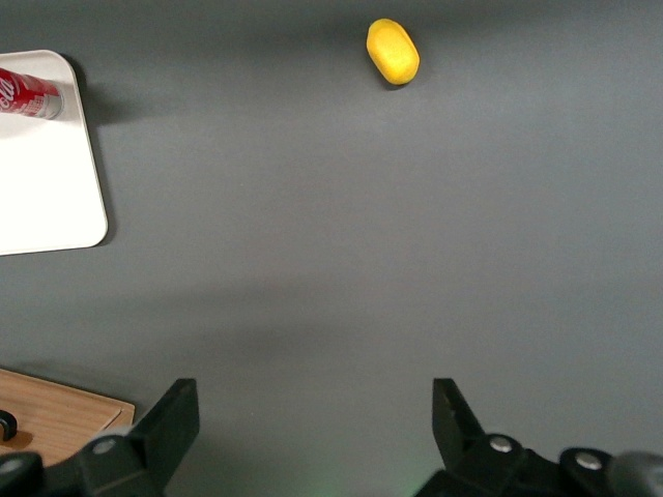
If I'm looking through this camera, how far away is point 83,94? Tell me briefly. The camera is 549 mm from point 83,94.
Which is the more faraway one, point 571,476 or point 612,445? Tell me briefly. Point 612,445, by depth.
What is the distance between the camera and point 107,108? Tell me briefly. It's roughly 552 mm from the lens.
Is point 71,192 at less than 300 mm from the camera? No.
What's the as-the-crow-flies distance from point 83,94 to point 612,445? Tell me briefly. 984 mm
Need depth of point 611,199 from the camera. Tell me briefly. 574 mm or so.
